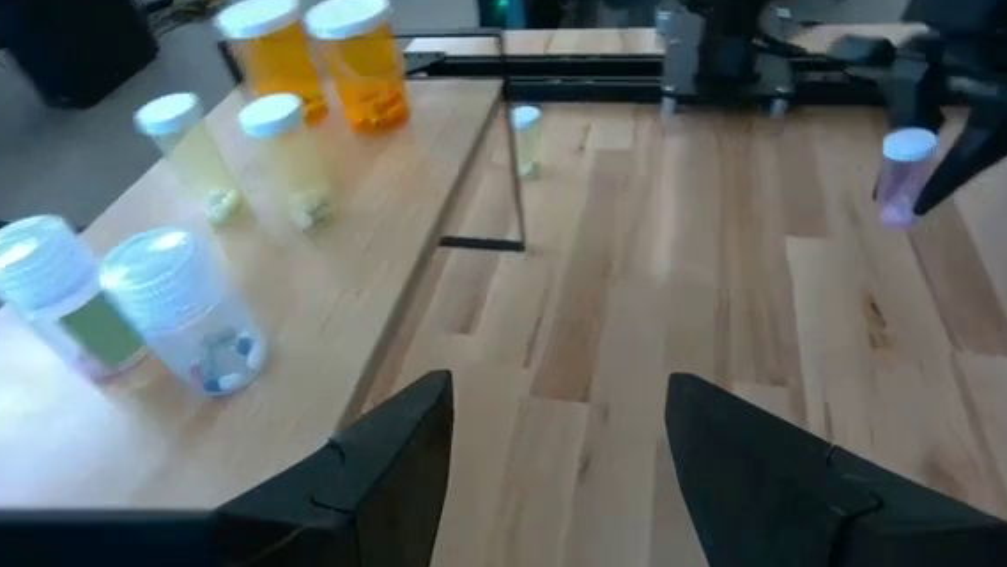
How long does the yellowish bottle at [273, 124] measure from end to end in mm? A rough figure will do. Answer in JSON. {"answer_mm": 61}
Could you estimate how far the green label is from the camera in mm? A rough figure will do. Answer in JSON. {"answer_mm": 217}
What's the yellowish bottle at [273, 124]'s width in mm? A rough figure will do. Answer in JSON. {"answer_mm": 25}
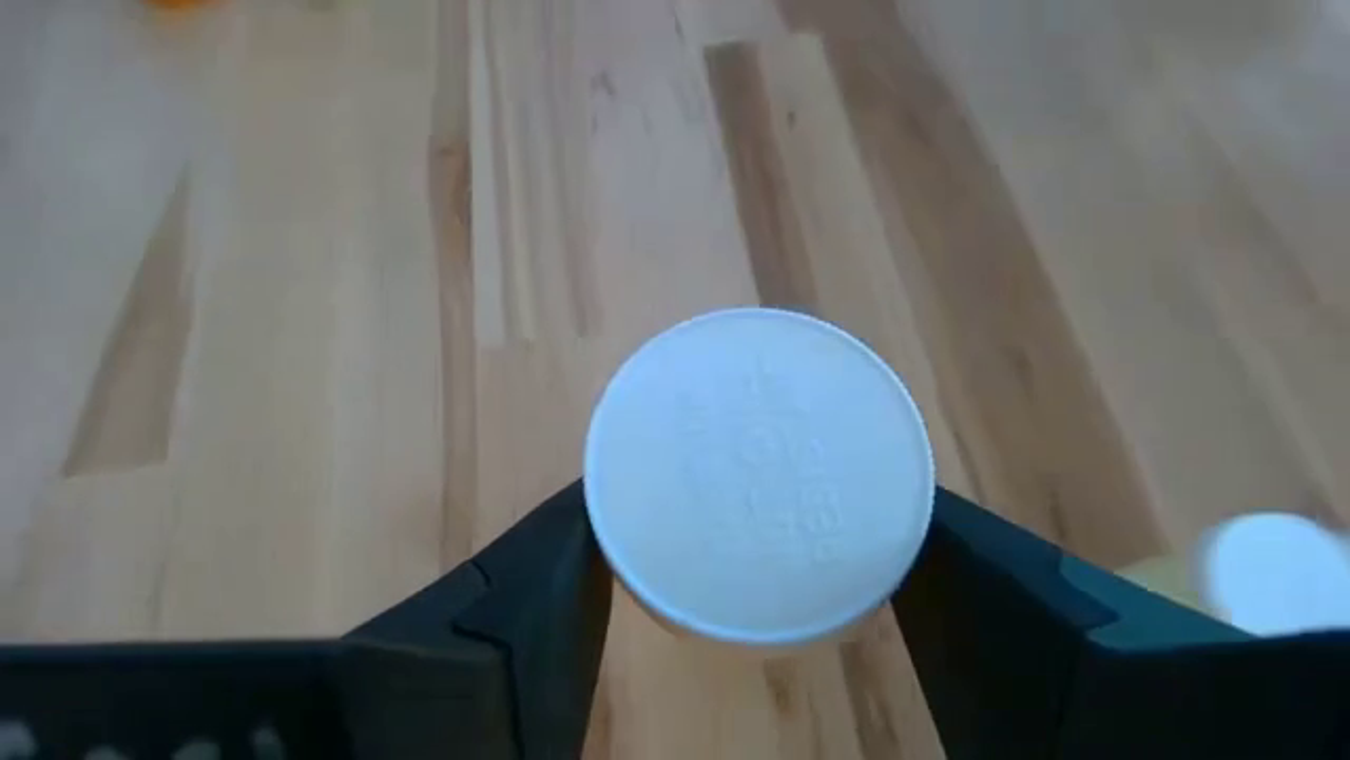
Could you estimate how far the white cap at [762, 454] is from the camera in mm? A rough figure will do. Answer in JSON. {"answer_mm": 83}
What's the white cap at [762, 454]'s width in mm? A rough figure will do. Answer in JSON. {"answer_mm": 42}
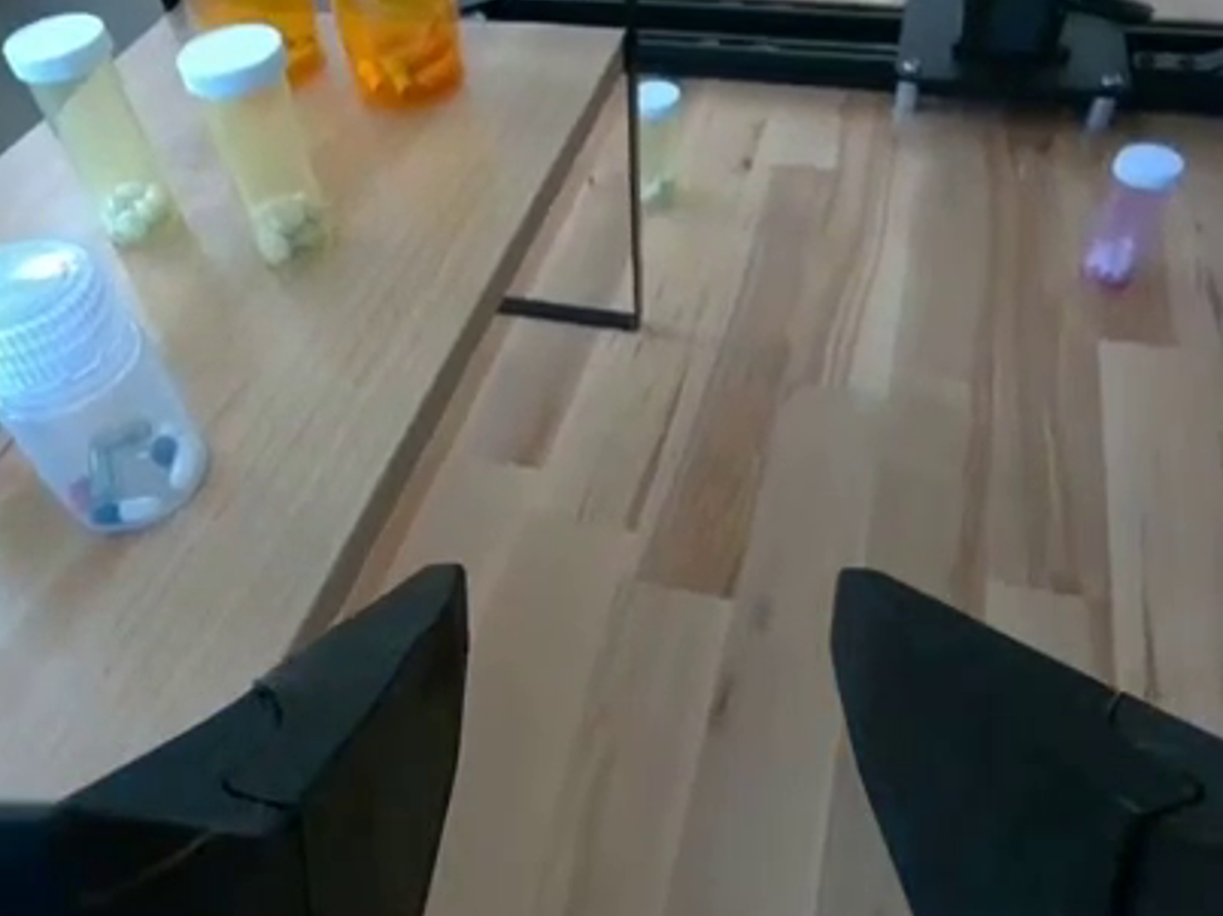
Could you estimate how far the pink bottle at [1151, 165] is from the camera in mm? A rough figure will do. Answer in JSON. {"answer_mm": 426}
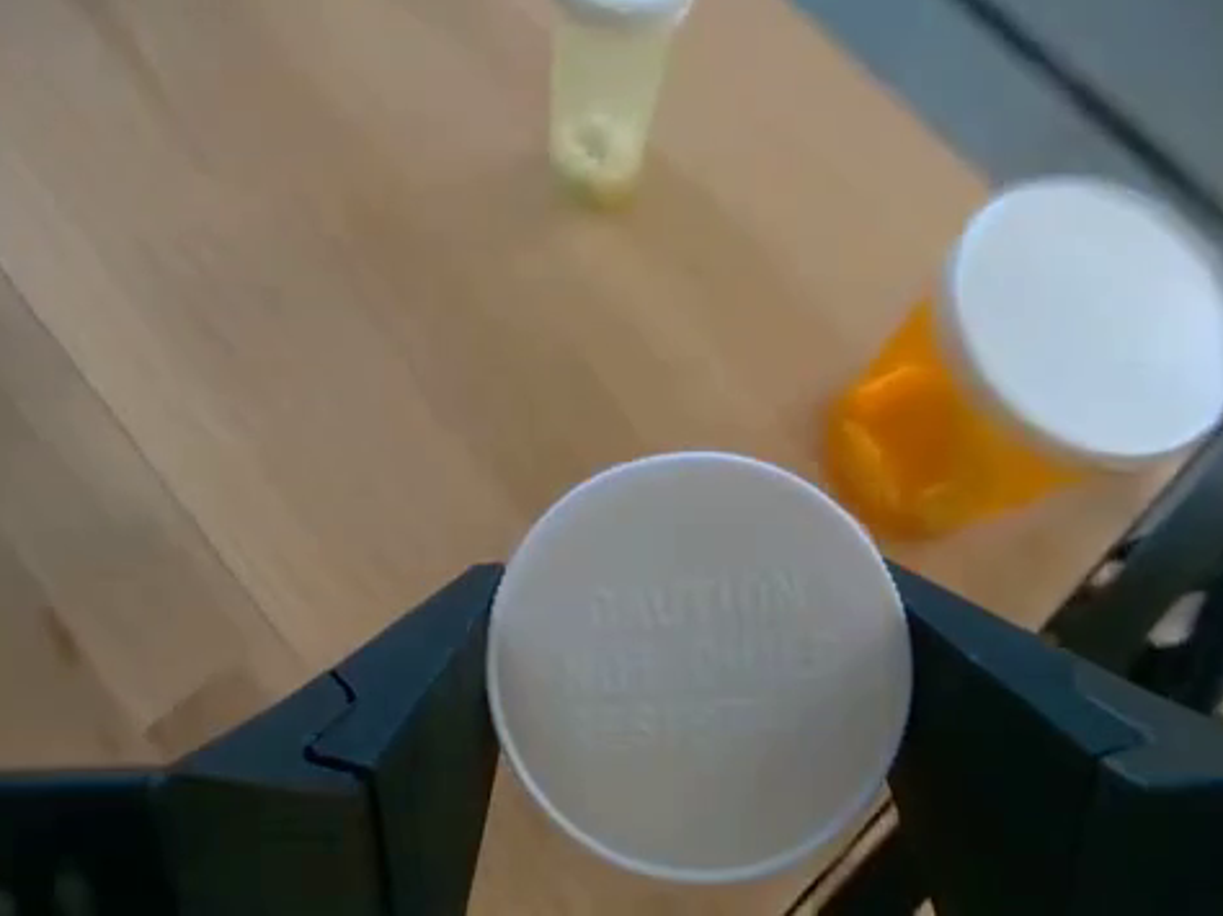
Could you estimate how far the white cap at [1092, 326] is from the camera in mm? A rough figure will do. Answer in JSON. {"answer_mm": 119}
